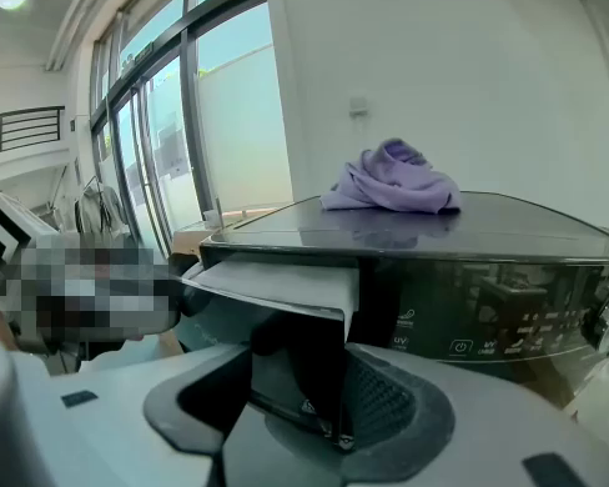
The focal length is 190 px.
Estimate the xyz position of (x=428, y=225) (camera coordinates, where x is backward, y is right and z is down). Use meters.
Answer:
(-0.176, 0.128, -0.020)

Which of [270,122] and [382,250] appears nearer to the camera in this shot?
[382,250]

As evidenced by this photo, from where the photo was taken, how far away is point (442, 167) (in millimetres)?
716

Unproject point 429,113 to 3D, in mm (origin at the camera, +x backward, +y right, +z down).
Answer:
(-657, 553, -580)

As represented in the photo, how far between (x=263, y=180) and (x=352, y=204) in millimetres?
1135

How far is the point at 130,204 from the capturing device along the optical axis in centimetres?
195.7

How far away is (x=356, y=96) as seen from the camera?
73.6 centimetres

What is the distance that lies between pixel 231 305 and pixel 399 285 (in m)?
0.116

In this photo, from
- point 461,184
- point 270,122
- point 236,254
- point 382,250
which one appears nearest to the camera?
point 382,250

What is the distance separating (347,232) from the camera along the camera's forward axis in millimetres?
181

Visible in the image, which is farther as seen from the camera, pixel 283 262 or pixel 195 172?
pixel 195 172

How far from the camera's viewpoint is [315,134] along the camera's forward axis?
2.801 feet

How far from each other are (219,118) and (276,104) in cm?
51.6

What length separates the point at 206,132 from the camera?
1.337m

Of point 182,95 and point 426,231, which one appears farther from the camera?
point 182,95

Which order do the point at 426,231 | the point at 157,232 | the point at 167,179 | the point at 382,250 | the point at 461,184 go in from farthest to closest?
the point at 157,232 > the point at 167,179 > the point at 461,184 > the point at 426,231 > the point at 382,250

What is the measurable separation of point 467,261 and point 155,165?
8.011 ft

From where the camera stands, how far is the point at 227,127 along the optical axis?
1263 mm

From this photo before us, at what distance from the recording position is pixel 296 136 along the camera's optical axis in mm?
864

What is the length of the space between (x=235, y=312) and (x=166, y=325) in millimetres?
89

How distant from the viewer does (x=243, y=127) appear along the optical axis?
48.06 inches

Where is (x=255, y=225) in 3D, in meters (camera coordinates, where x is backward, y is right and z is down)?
(-0.264, -0.071, -0.026)

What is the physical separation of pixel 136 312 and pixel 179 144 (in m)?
1.951
